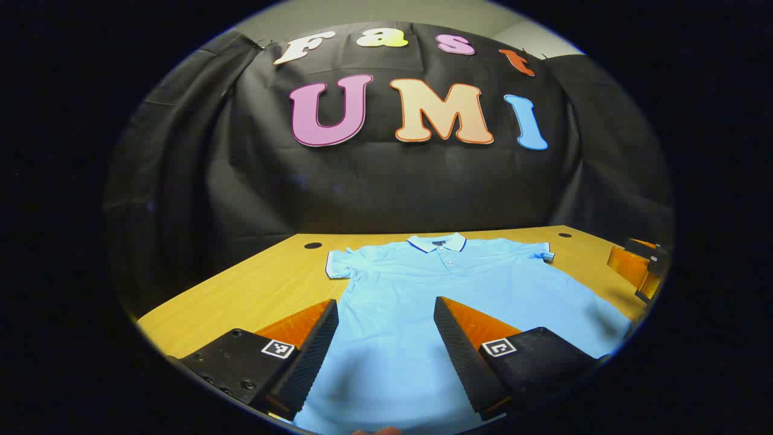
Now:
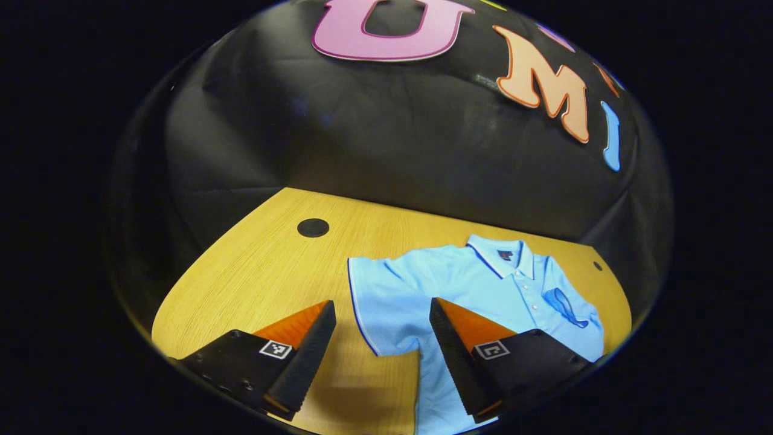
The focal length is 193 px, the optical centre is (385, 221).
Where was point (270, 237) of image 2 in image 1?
[287, 249]
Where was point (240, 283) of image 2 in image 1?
[269, 262]
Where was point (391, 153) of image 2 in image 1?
[351, 198]
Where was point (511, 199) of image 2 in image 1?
[442, 207]
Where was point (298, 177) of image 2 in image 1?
[305, 225]
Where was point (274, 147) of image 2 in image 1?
[286, 205]
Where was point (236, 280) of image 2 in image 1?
[267, 262]
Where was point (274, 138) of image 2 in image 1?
[286, 199]
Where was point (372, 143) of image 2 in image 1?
[340, 194]
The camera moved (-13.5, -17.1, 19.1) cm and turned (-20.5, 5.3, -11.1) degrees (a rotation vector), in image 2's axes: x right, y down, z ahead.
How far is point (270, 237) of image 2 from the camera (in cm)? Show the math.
Match in image 1: (287, 249)
Lens distortion: too large to triangulate
Depth ≈ 27.0 cm
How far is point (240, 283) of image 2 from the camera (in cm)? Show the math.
Match in image 1: (269, 262)
Lens distortion: too large to triangulate
Depth ≈ 17.6 cm
